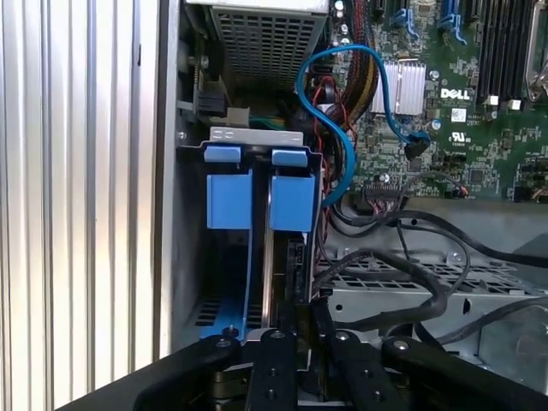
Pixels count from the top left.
What's the camera depth reading for the grey-silver disk near (276, 256)?
[a] 17.2 cm
[b] 9.1 cm
a
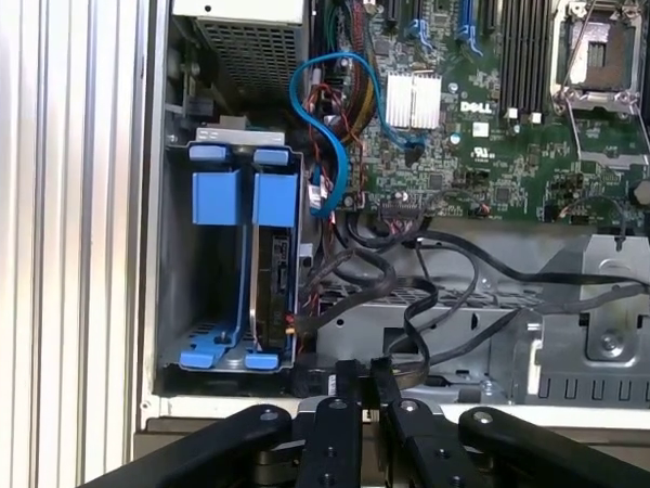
What's the camera depth reading for the disk near (275, 274)?
[a] 11.3 cm
[b] 22.4 cm
b
